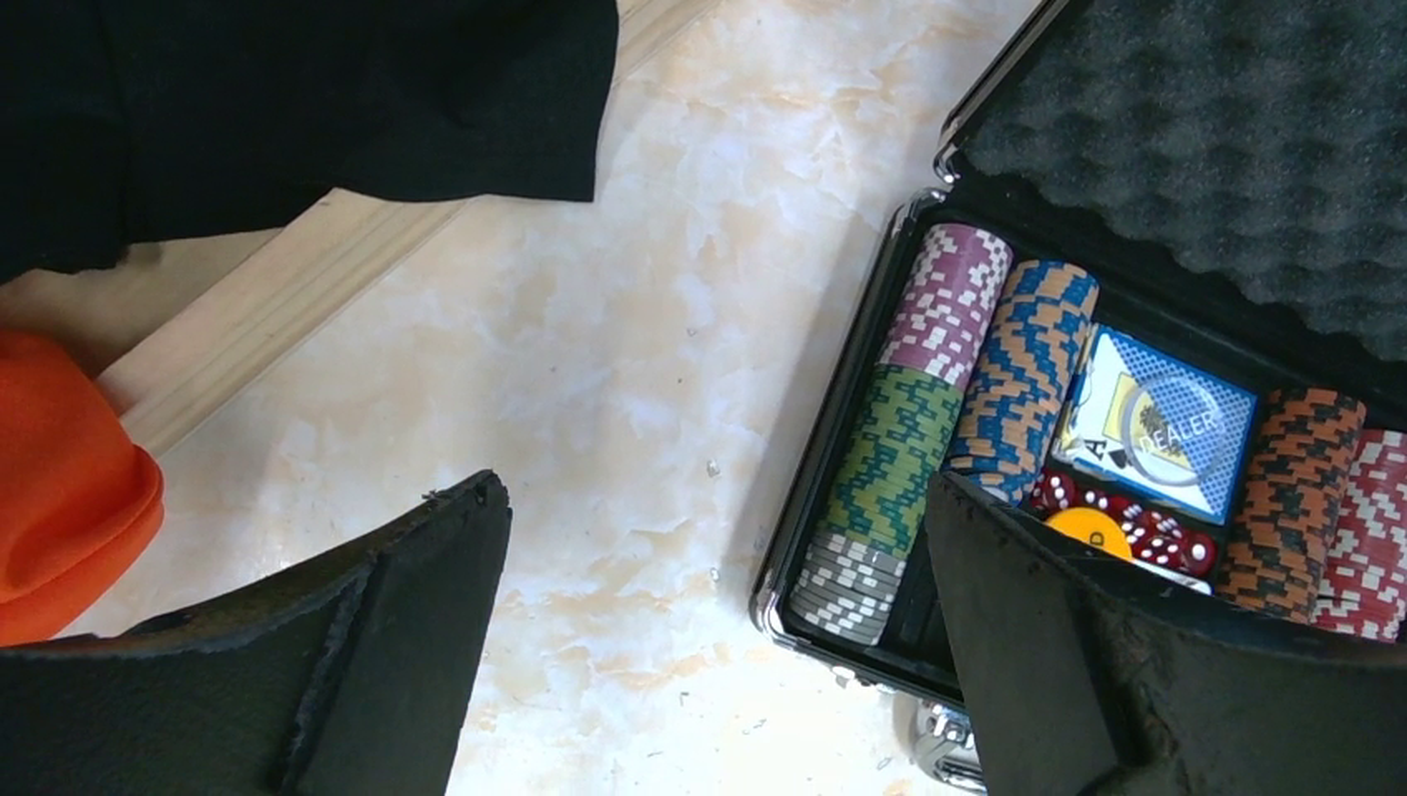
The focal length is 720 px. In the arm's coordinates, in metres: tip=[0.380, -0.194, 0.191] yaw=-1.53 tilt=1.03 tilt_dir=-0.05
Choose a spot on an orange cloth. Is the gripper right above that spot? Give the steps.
Orange cloth: at (80, 480)
Spot straight below the gripper: (657, 500)
Gap right in the picture ≈ -0.171 m
Gap up in the picture ≈ 0.004 m
Picture right, in the arm's axes = (cos(yaw), sin(yaw)) = (cos(-1.53), sin(-1.53)) = (0.041, -0.999)
Picture up, in the arm's axes = (-sin(yaw), cos(yaw)) = (0.999, 0.041)
Move = gap right × picture right + gap up × picture up = -0.171 × (0.041, -0.999) + 0.004 × (0.999, 0.041) = (-0.003, 0.171) m
New position = tip + move = (0.380, -0.194) + (-0.003, 0.171) = (0.377, -0.023) m
Distance to move = √((-0.003)² + 0.171²) = 0.171 m
Lined up (within 0.02 m)? 0.171 ≥ 0.02, so no
